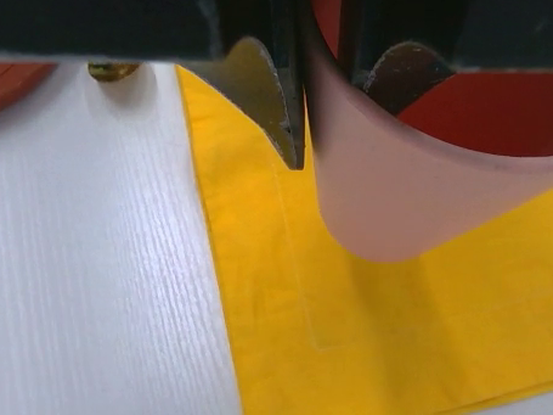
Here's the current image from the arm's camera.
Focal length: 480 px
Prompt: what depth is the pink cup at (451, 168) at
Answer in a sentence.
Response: The camera is 9.6 centimetres from the pink cup at (451, 168).

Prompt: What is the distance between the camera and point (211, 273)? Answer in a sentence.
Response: I'd say 25.5 centimetres.

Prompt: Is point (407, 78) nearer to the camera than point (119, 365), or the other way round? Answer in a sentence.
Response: Point (407, 78) is in front.

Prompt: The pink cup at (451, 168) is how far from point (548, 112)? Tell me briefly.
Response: Somewhere around 6.1 centimetres.

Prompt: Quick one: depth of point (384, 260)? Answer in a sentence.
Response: It's 24.8 centimetres away.

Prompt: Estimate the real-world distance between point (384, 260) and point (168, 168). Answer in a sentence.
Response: My estimate is 13.3 centimetres.

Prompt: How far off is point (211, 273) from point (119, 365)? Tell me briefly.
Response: roughly 6.4 centimetres

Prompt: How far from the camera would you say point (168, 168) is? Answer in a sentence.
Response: Point (168, 168) sits about 28.0 centimetres away.

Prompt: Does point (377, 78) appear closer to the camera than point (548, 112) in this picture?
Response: Yes

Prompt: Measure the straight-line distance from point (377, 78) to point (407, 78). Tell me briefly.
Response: Approximately 0.5 centimetres.

